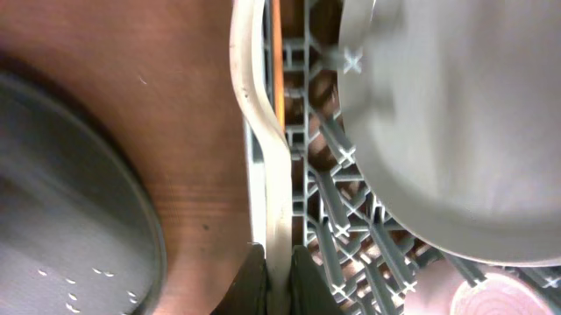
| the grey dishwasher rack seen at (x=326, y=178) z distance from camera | 25.6 cm. |
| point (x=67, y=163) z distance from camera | 26.7 cm. |
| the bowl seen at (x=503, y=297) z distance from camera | 23.3 cm. |
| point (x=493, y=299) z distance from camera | 23.2 cm. |
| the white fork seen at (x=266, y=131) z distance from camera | 9.7 cm. |
